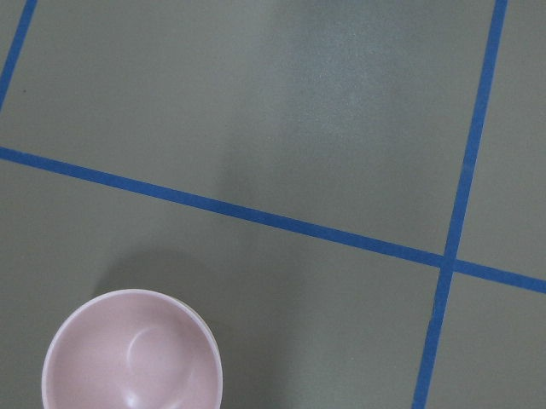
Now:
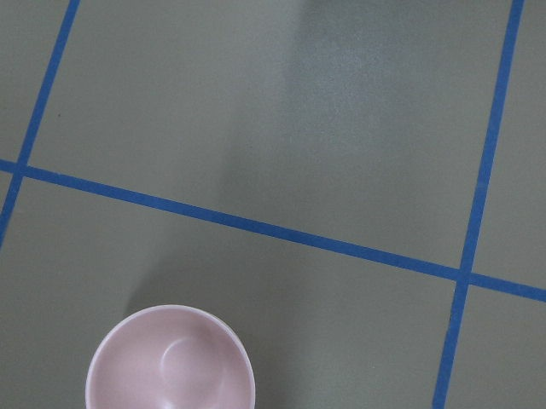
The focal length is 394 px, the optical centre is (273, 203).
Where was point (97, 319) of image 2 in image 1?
[61, 306]
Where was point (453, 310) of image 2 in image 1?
[437, 299]
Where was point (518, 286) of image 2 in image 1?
[504, 274]
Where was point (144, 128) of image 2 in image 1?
[115, 105]
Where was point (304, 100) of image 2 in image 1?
[284, 77]
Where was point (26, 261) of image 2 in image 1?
out of view
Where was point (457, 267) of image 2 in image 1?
[442, 253]
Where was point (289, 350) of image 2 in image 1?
[264, 340]
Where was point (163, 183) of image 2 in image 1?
[134, 163]
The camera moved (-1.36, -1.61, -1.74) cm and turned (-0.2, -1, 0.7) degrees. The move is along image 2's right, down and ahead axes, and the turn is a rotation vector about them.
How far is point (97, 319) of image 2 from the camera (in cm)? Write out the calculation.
In image 1: (61, 306)
Lens distortion: small
With the camera's turn undone = (61, 306) rotated by (0.2, 1, -0.7) degrees = (71, 306)
Disparity in x = 71 - 97 = -26 px
Pixels from centre = 71 - 273 = -202 px
Depth = (focal length · move right - pixels from centre · move ahead) / disparity = (394 · (-1.36) - (-202) · (-1.74)) / (-26) = (-535.84 - 351.48) / (-26) = -887.32 / (-26) = 34.1 cm
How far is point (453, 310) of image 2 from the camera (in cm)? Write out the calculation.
In image 1: (437, 299)
Lens distortion: small
With the camera's turn undone = (437, 299) rotated by (0.2, 1, -0.7) degrees = (446, 296)
Disparity in y = 296 - 310 = -14 px
Pixels from centre = 296 - 203 = 93 px
Depth = (focal length · move down - pixels from centre · move ahead) / disparity = (394 · (-1.61) - 93 · (-1.74)) / (-14) = (-634.34 - (-161.82)) / (-14) = -472.52 / (-14) = 33.8 cm
